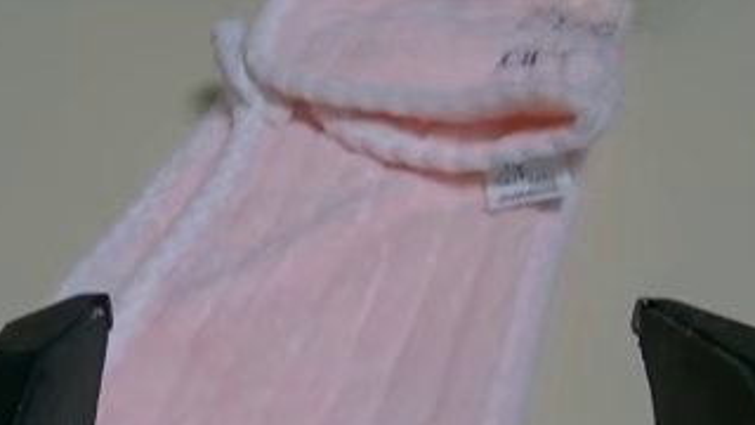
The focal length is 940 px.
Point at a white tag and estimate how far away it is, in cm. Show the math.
Pixel: (539, 178)
Edge pixels: (486, 189), (570, 176)
Size in pixels = sqrt((570 - 486)^2 + (189 - 176)^2) = 85 px
Physical size: about 2.9 cm
Distance from the camera = focal length * physical size / size in pixels = 940 * 2.9 / 85 = 32.1 cm
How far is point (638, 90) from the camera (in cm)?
34.5
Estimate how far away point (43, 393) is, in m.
0.093
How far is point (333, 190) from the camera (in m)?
0.293
